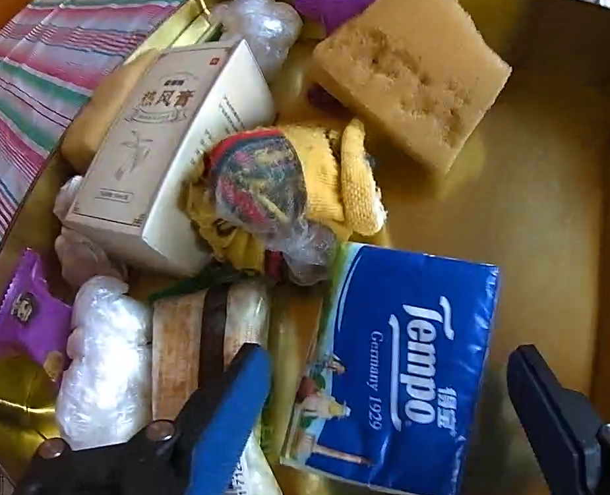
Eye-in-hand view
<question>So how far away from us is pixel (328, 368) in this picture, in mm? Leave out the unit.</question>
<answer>116</answer>
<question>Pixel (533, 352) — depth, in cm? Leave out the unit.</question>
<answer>9.5</answer>
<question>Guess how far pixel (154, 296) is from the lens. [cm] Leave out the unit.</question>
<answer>15.6</answer>
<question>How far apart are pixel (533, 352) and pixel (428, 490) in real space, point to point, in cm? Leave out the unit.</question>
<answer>4.9</answer>
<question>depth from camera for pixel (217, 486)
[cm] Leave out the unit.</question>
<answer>7.8</answer>
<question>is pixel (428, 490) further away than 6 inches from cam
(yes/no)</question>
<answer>no</answer>
